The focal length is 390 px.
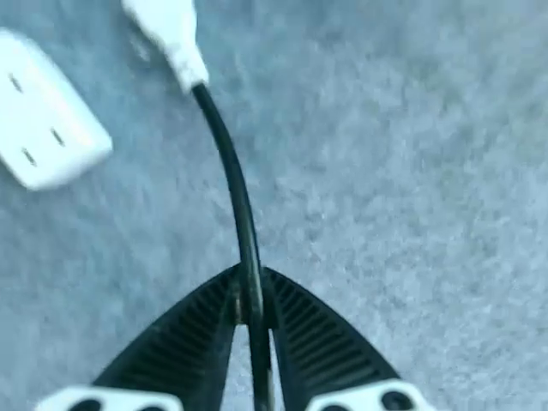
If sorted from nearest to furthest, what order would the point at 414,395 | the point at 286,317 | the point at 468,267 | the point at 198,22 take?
1. the point at 414,395
2. the point at 286,317
3. the point at 198,22
4. the point at 468,267

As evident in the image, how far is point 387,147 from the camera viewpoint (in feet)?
0.511

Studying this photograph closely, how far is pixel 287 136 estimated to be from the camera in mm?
152

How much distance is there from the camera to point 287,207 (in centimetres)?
15.8

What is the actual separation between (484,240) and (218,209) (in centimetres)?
11.5

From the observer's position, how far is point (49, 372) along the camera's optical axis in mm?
168

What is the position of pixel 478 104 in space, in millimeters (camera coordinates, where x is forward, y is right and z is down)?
(155, 83, -41)

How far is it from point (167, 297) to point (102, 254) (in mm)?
31

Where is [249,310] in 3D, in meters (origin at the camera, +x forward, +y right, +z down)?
(0.116, -0.007, 0.031)

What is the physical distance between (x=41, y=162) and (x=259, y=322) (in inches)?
3.42

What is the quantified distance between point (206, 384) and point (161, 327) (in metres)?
0.021

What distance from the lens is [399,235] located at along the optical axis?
0.164 m

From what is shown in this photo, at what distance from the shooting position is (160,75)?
0.145 m

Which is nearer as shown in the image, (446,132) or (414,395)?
(414,395)

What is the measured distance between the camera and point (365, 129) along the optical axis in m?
0.154

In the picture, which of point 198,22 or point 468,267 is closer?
point 198,22

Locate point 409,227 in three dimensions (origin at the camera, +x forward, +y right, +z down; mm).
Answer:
(163, 58, 9)

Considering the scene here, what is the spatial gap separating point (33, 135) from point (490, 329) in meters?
0.201

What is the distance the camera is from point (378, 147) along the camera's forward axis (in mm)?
155

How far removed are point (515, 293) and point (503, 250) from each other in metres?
0.023

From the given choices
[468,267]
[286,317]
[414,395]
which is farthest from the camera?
[468,267]

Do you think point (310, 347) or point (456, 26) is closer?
point (310, 347)

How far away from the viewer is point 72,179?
0.496 feet
